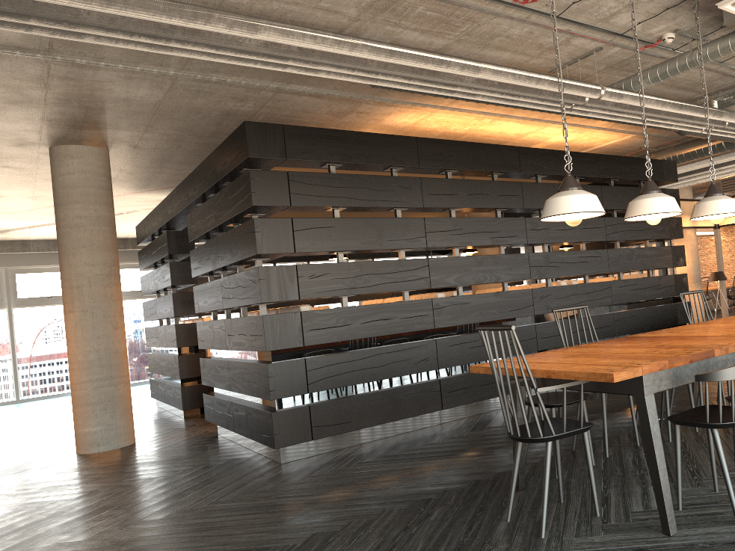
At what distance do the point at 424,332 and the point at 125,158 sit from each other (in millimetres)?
4182

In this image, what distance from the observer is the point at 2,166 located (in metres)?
8.30

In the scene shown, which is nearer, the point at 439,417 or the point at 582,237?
the point at 439,417

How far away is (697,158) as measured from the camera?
760 cm

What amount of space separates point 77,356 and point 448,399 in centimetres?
379

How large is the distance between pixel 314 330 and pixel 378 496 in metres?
1.83

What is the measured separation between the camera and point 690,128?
595 centimetres

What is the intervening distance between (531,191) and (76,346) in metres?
4.84

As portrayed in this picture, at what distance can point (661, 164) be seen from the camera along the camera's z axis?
7.53m

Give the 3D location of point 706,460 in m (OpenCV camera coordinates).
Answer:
(2.06, 1.17, 3.48)

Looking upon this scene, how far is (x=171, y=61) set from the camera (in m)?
5.18

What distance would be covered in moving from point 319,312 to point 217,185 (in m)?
1.77

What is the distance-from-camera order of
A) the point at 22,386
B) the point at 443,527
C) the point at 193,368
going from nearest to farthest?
the point at 443,527 < the point at 193,368 < the point at 22,386

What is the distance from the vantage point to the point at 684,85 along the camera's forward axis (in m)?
5.68

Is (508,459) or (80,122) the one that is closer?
(508,459)

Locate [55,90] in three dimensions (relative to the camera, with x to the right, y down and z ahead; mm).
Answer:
(-2297, -1436, 5801)

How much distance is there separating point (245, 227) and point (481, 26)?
8.27ft

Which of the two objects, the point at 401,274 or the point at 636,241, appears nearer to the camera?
the point at 401,274

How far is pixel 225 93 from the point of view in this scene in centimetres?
588

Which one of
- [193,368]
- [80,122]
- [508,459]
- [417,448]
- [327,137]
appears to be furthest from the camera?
[193,368]

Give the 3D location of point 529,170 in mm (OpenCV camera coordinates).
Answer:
(1707, -1147, 6601)

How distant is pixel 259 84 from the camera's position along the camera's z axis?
5.66 m

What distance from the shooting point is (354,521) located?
3639mm
